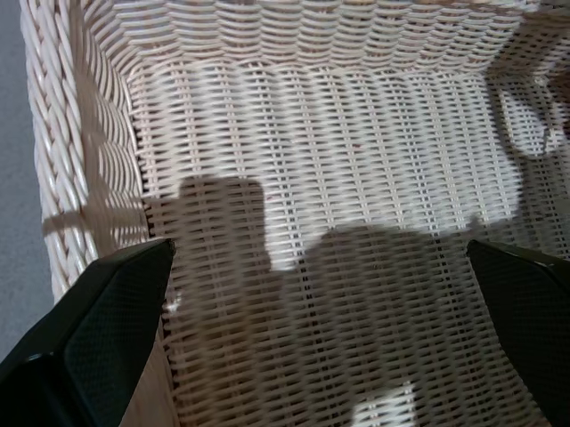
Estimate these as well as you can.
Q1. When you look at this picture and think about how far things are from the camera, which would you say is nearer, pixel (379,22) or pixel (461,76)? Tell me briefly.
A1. Pixel (379,22), I think.

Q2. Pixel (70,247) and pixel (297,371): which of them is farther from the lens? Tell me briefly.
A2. Pixel (297,371) lies farther out.

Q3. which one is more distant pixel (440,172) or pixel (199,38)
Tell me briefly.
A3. Looks like pixel (440,172).

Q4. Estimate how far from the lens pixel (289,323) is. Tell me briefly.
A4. Roughly 197 mm from the viewpoint.

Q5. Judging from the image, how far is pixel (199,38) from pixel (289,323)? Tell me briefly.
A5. Just about 169 mm.

